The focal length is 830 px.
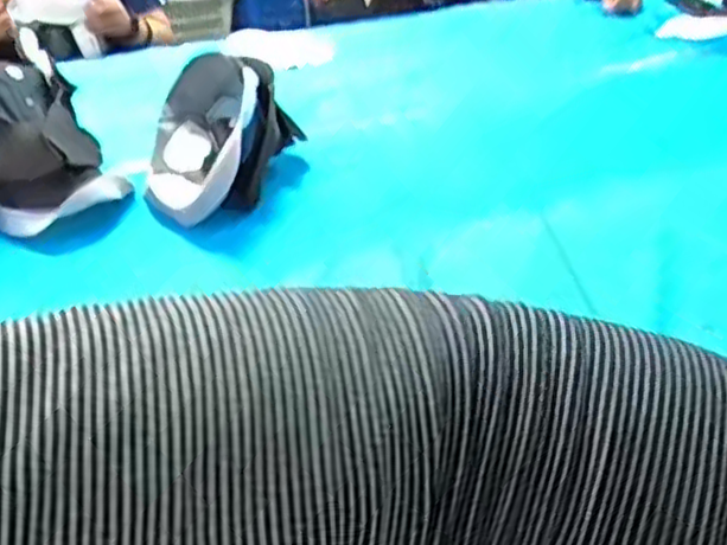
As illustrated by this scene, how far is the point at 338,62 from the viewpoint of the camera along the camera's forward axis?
142.1 centimetres

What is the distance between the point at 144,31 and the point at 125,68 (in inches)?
16.44

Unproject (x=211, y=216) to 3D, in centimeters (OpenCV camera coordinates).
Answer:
(-16.0, -5.9, 86.7)

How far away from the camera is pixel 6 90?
2.936 ft

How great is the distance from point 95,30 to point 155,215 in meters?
0.823

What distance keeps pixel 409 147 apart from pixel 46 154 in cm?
39.1

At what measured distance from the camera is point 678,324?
1033 millimetres

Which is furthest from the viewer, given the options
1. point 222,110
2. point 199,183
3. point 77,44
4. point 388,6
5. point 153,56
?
point 388,6

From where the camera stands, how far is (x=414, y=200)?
927 millimetres

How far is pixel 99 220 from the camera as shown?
869 millimetres

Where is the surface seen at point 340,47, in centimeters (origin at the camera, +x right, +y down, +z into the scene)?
(-3.9, -38.7, 142.7)

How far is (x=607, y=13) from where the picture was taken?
152.6cm

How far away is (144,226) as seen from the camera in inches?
34.19

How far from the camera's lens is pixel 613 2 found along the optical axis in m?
1.474

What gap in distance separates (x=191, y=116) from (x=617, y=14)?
88.8 centimetres

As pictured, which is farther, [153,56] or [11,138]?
[153,56]

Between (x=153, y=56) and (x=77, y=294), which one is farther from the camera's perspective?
(x=153, y=56)

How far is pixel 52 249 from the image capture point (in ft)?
2.768

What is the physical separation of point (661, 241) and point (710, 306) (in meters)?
0.102

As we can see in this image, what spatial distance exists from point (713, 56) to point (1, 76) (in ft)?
4.196

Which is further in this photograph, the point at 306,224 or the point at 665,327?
the point at 665,327

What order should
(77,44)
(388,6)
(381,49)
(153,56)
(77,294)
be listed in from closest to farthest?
(77,294)
(153,56)
(381,49)
(77,44)
(388,6)

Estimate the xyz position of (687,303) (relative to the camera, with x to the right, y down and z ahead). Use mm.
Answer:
(385, 37, 1002)
